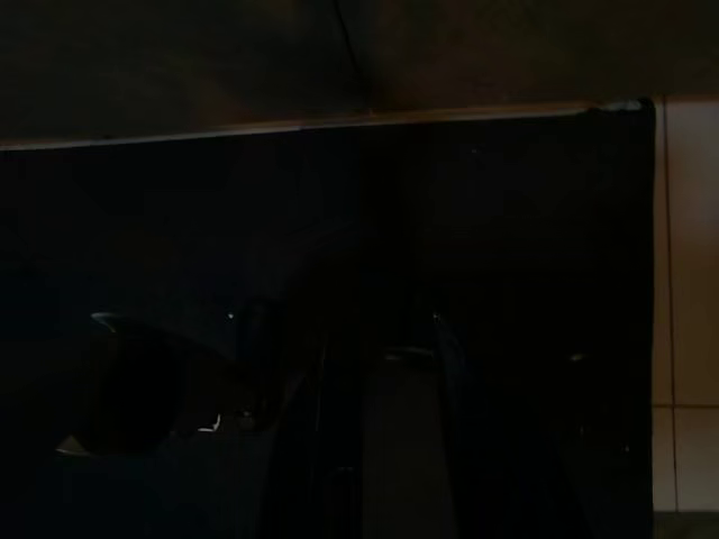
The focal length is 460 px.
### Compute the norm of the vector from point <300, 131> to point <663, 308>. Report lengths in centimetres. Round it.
55

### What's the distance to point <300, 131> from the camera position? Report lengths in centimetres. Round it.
65

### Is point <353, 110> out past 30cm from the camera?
Yes

